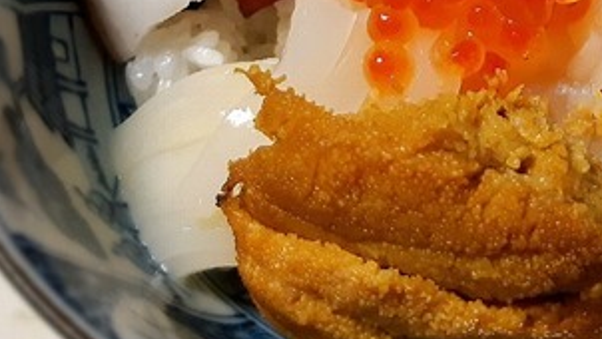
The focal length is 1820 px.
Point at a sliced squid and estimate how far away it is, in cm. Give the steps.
Pixel: (186, 164)
Edges: (164, 268), (208, 68)
Span in the image = √((208 - 164)² + (268 - 68)²) = 205 px
True span ≈ 2.7 cm
Depth = focal length × true span / span in the image = 1820 × 2.7 / 205 = 24.0 cm
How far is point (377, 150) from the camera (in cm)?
21.4
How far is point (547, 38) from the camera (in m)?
0.241
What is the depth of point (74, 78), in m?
0.249
